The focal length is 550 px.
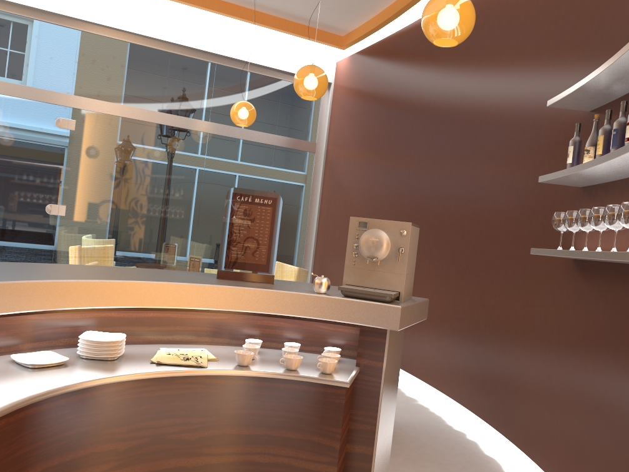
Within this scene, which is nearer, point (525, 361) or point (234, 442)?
point (234, 442)

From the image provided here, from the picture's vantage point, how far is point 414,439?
3.88 metres

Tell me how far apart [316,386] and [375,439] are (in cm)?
42

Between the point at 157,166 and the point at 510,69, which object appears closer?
the point at 510,69

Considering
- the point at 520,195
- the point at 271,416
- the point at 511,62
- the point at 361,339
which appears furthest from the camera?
the point at 511,62

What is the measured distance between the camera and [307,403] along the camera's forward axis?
6.77 ft

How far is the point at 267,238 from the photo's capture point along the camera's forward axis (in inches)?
98.9

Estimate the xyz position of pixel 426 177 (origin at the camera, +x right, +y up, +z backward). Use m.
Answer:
(1.12, 0.58, -5.52)

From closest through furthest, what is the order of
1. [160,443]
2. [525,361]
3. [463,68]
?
1. [160,443]
2. [525,361]
3. [463,68]

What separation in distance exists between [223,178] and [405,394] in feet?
12.2

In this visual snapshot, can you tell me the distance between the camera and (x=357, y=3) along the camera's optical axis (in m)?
6.25

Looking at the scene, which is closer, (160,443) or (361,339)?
(160,443)

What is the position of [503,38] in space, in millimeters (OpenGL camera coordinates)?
(1542, 1609, -4502)

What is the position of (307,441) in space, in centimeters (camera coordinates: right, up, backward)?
(-3, -76, -206)

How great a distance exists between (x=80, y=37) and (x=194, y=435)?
5835mm

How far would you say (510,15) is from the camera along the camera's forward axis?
4.44 m

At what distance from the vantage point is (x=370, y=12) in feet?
21.2

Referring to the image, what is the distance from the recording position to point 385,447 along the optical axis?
2.48m

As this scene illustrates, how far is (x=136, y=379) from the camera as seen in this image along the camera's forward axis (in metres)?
1.85

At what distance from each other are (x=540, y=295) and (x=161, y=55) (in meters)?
5.34

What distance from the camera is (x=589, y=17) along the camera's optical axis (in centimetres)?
336

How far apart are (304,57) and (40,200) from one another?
3.83 metres

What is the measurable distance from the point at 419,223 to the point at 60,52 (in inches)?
177
